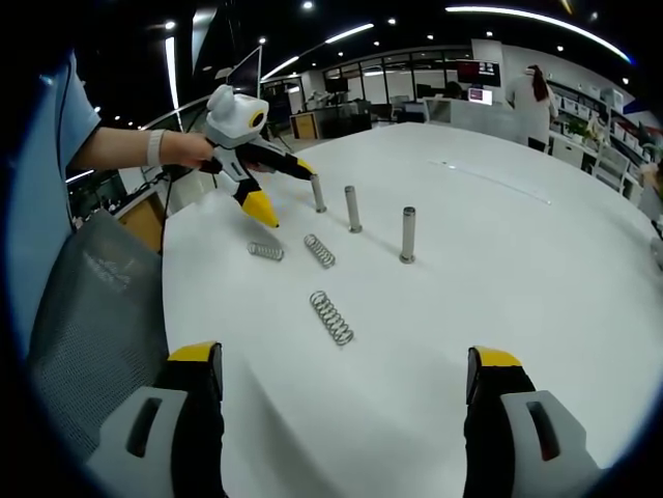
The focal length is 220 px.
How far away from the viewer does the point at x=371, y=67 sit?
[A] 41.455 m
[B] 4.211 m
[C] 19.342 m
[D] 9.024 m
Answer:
B
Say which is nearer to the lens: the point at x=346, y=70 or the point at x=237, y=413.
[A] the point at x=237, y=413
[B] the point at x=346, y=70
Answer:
A
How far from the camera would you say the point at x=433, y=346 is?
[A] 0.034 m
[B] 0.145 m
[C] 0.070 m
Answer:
B
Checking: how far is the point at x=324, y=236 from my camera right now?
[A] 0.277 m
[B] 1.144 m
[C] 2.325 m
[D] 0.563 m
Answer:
A
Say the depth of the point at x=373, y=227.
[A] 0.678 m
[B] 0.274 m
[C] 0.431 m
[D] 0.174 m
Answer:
B
